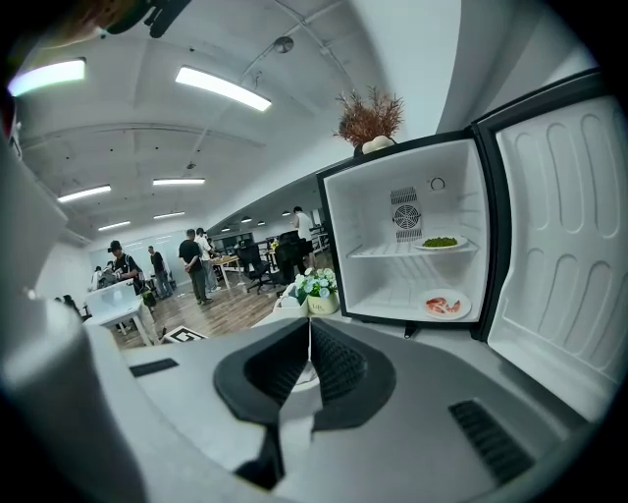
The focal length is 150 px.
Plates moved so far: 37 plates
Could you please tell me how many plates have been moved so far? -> 37 plates.
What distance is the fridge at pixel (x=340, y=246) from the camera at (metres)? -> 0.43
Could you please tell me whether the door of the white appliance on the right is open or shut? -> It is open.
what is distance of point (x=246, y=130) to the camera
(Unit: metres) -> 2.42
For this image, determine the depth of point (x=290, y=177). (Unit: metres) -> 3.01
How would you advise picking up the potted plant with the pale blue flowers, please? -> Grip the pot, not the flowers.
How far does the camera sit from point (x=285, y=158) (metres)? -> 2.97
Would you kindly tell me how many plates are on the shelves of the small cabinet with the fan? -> Two plates.
